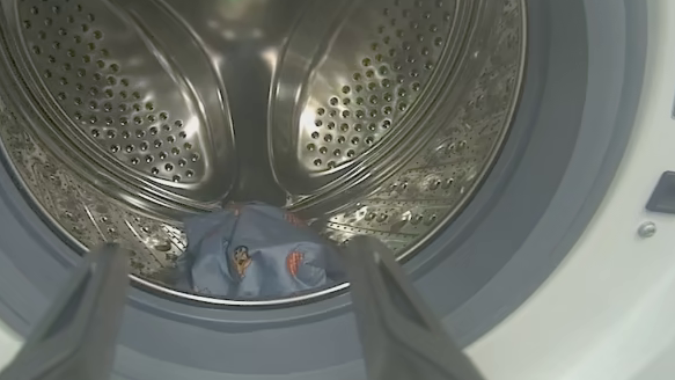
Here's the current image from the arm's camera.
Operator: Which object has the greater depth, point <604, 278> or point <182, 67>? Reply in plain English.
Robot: Comparing point <604, 278> with point <182, 67>, the object at greater depth is point <182, 67>.
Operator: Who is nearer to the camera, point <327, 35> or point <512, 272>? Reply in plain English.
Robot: Of point <512, 272> and point <327, 35>, the one nearer the lens is point <512, 272>.
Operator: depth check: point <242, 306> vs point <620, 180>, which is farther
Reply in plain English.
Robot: Of point <242, 306> and point <620, 180>, the more distant from the viewpoint is point <242, 306>.
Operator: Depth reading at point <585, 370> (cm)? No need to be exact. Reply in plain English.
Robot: The distance from the camera to point <585, 370> comes out to 34 cm.
